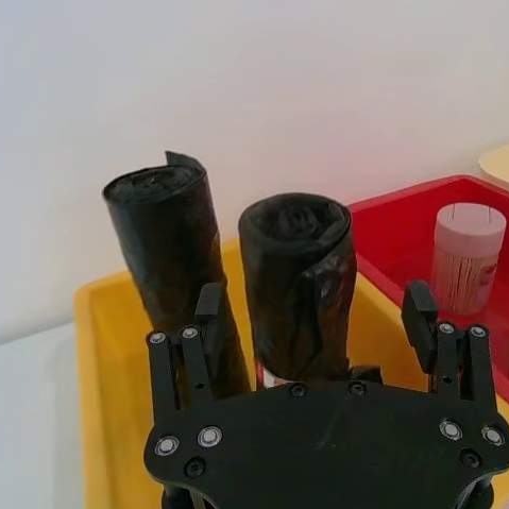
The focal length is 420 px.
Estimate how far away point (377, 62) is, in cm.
39.7
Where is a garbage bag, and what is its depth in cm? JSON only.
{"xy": [294, 249], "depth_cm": 14.0}
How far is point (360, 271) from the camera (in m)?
0.289
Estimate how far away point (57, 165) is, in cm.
31.2
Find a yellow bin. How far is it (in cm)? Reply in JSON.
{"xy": [97, 350], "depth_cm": 24.9}
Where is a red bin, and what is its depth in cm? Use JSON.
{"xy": [395, 198], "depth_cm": 38.4}
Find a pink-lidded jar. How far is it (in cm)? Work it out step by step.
Pixel: (468, 255)
Opposite edges: (455, 314), (474, 203)
Span in pixels = sqrt((474 - 455)^2 + (314 - 203)^2) = 113 px
Actual span ≈ 8.9 cm
Depth = focal length * actual span / span in pixels = 420 * 8.9 / 113 = 33.1 cm
